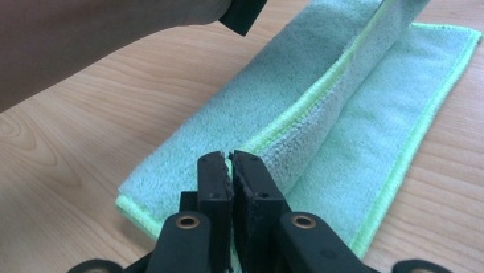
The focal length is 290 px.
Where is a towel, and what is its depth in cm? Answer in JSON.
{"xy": [327, 108], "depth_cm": 14.9}
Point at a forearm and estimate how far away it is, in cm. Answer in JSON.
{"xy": [5, 47], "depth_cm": 11.4}
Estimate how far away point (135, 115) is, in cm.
24.2
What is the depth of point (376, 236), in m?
0.130
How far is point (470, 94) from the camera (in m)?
0.172
